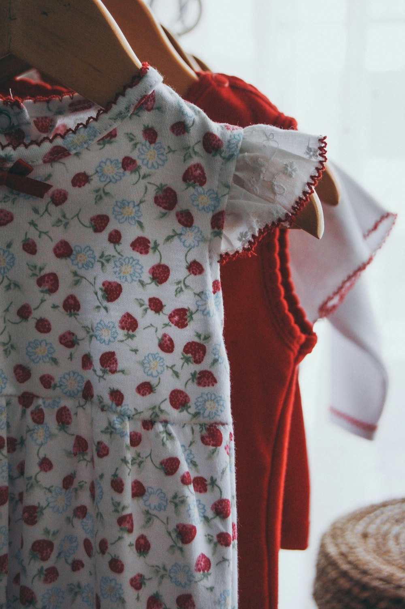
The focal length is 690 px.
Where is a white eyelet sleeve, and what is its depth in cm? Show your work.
Location: (269, 182)
Endpoints: (224, 252), (300, 132)
Size in pixels = sqrt((300 - 224)**2 + (252 - 132)**2) = 142 px
Real size ~ 7.8 cm
Depth = focal length * real size / size in pixels = 690 * 7.8 / 142 = 37.9 cm
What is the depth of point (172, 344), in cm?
39.2
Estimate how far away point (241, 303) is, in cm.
45.7
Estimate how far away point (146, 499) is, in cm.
39.1
